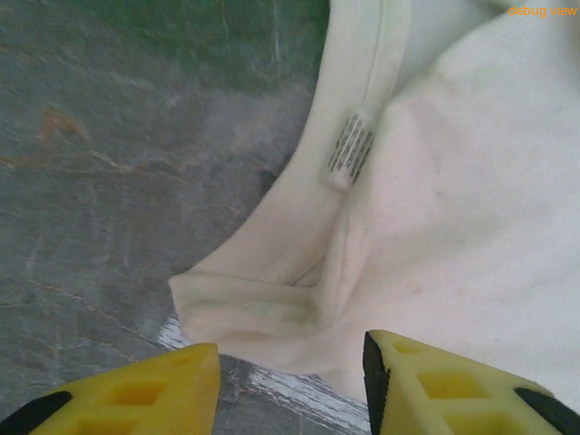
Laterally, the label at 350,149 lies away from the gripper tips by 21 millimeters right.
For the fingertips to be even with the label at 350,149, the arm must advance 59 millimeters.
